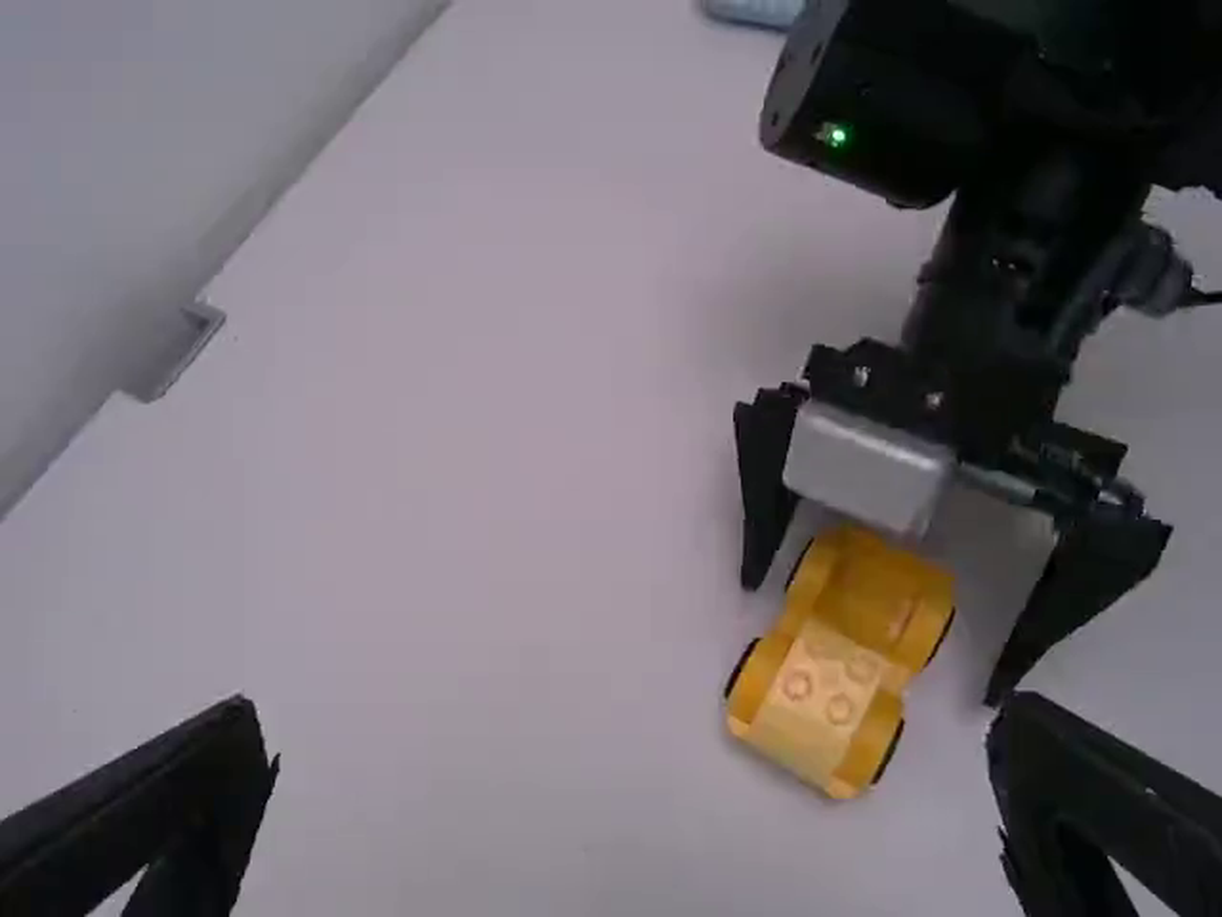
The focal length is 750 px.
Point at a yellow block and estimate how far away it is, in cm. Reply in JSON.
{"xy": [816, 686], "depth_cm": 25.7}
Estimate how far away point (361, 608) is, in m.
0.333
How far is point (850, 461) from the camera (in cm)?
21.3
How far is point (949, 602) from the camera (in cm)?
27.3
